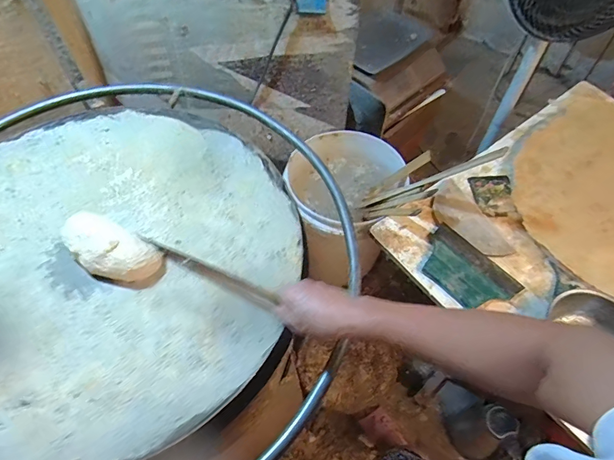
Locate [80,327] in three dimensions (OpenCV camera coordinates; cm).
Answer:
(-31.9, 13.7, 56.4)

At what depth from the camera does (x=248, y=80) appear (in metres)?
1.054

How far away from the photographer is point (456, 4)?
2.467m

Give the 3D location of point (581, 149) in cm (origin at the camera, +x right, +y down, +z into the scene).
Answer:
(62.5, -17.9, 99.3)

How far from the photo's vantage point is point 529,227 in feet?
2.928

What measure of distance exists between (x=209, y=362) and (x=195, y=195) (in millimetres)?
287

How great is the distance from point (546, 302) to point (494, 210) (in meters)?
0.219

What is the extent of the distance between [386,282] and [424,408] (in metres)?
0.499

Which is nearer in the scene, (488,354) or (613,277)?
(488,354)

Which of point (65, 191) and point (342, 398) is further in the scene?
point (342, 398)

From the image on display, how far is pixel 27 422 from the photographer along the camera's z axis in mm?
494

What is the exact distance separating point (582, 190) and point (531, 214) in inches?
5.08

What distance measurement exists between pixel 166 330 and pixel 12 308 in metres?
0.228

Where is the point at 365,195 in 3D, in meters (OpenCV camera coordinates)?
(0.144, -0.082, 1.049)

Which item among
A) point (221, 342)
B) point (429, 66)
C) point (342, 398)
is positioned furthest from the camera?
point (429, 66)

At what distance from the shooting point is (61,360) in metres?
0.537

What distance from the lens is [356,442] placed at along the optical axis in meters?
1.270

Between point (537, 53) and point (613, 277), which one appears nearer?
point (613, 277)

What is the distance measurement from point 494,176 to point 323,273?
45.6 centimetres

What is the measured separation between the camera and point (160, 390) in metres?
0.523

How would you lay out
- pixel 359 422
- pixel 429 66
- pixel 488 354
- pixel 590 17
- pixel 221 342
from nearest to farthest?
1. pixel 488 354
2. pixel 221 342
3. pixel 590 17
4. pixel 359 422
5. pixel 429 66

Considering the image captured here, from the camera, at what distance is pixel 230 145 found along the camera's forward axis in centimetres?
76.4

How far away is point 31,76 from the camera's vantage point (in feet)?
3.054
